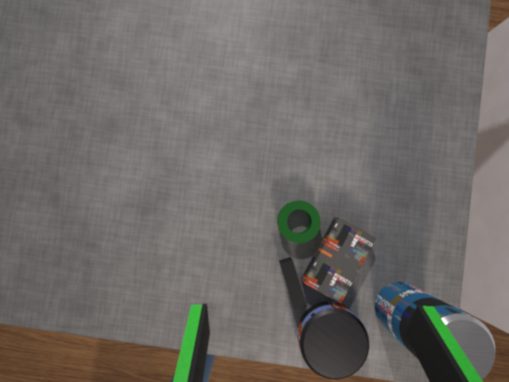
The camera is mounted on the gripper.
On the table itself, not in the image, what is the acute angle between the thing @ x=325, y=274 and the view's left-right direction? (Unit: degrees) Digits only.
61

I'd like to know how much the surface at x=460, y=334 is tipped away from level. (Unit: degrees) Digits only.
0

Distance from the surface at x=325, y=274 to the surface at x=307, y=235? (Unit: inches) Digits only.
2.1

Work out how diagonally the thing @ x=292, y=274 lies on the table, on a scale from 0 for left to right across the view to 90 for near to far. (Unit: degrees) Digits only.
73

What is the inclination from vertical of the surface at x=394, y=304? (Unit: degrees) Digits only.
0

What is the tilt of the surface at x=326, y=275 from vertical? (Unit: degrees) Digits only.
90

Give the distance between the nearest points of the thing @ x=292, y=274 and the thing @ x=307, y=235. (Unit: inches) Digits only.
0.8

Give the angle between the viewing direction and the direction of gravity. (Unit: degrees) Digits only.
3

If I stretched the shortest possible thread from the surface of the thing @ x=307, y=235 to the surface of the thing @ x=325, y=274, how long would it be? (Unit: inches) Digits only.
0.5

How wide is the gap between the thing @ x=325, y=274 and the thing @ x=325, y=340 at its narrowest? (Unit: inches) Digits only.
0.2

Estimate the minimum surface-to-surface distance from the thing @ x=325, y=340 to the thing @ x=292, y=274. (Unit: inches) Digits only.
0.4

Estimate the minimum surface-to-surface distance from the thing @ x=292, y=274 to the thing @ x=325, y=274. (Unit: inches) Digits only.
0.2

